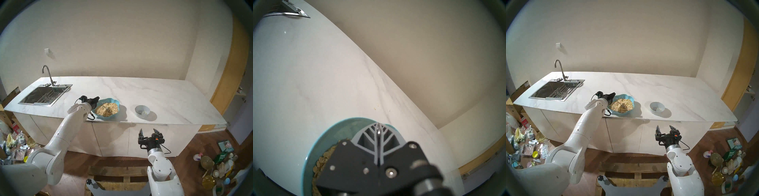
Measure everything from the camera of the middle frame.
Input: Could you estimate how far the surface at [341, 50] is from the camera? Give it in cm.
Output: approx. 42.1 centimetres
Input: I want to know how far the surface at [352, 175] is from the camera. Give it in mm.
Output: approx. 47 millimetres
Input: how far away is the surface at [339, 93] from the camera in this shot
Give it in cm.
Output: approx. 24.0 centimetres
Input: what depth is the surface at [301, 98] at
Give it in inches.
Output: approx. 6.1 inches
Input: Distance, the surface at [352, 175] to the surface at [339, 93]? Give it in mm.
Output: approx. 217 millimetres
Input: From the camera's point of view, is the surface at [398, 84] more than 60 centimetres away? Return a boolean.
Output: true
